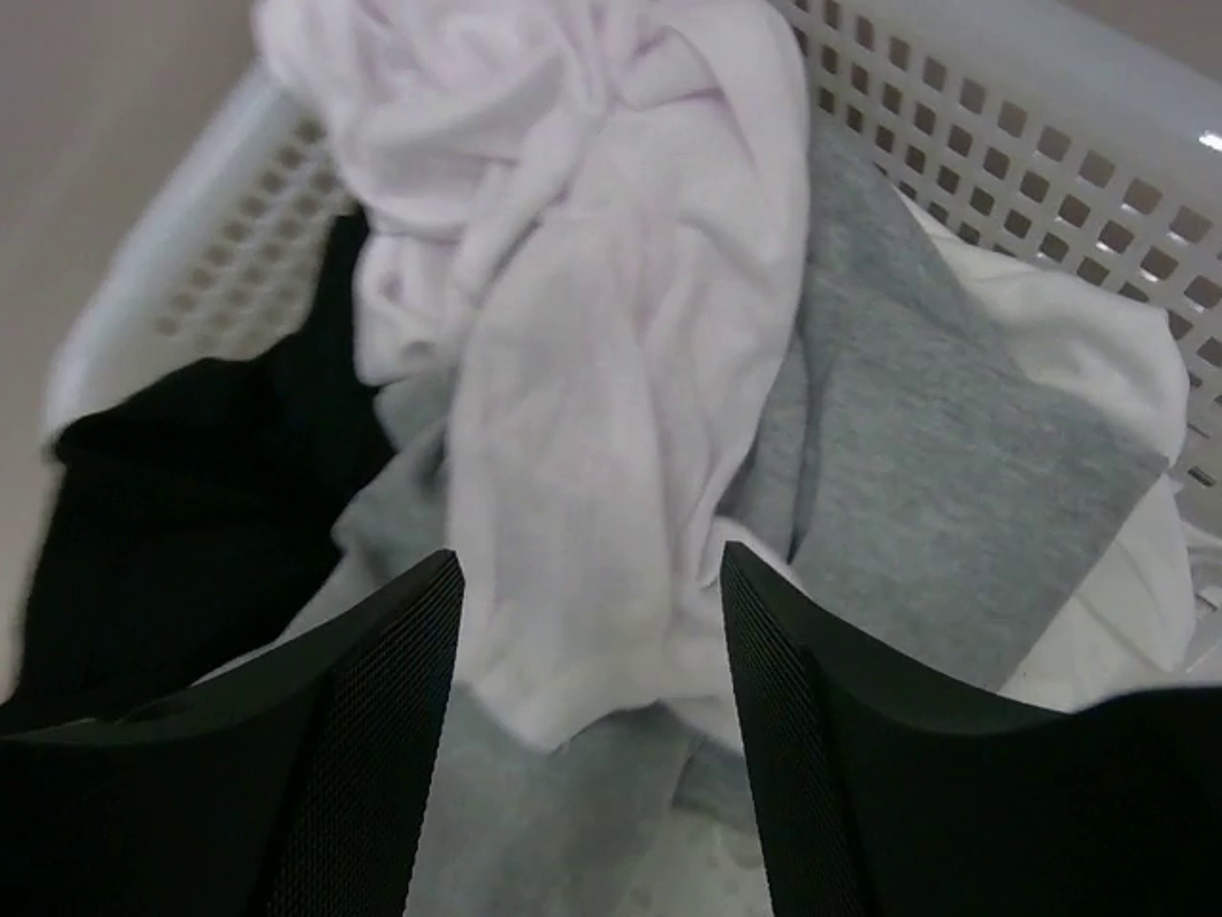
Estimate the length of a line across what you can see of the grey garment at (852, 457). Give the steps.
Actual span ≈ 7.5 cm
Endpoints: (769, 543), (990, 316)
Apparent span = √((990 − 769)² + (543 − 316)²) = 317 px
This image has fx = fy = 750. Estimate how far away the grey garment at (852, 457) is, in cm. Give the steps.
Distance = focal length × actual span ÷ apparent span = 750 × 7.5 ÷ 317 = 17.7 cm
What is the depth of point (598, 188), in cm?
17.2
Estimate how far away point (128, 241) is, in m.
0.23
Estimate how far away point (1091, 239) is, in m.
0.16
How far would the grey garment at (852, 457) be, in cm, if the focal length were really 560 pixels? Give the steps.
Distance = focal length × actual span ÷ apparent span = 560 × 7.5 ÷ 317 = 13.2 cm
